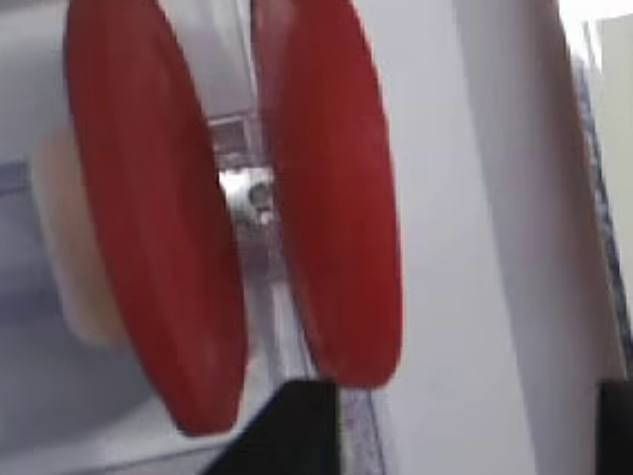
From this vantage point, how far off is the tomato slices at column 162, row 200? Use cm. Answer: 18.7 cm
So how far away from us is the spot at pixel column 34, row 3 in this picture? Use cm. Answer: 25.3 cm
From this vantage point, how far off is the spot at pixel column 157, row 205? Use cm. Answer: 18.4 cm
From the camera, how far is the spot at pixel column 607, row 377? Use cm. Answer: 24.7 cm
